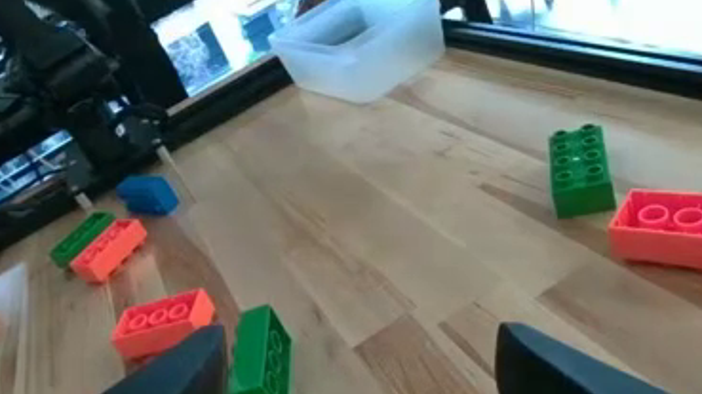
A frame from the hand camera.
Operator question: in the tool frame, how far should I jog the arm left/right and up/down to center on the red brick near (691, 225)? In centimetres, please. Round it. 17 cm right / 4 cm down
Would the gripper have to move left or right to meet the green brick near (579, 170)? right
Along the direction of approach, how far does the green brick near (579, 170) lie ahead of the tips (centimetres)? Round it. 25 cm
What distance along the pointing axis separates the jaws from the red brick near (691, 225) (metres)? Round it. 0.17 m
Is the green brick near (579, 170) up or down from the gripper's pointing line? down
